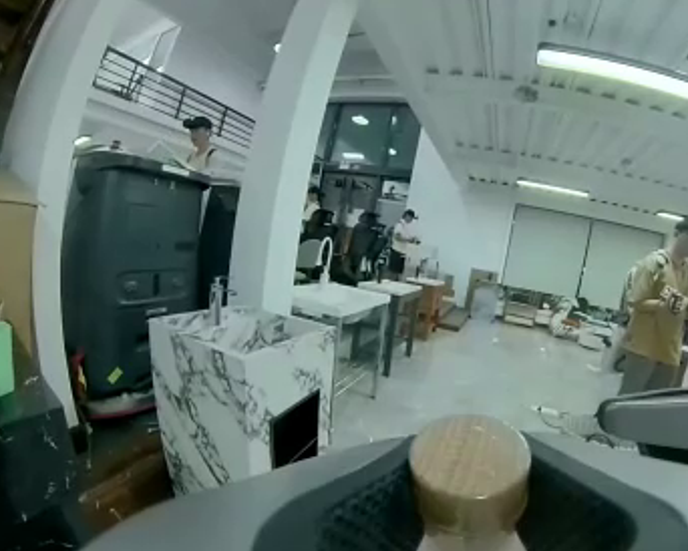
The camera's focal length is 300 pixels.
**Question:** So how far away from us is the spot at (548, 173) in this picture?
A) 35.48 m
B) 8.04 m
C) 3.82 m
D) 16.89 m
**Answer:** C

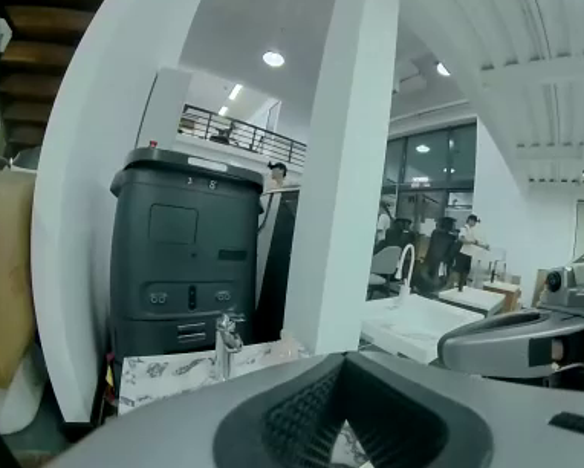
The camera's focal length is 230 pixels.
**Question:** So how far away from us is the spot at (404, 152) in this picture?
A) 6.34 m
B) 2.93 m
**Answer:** A

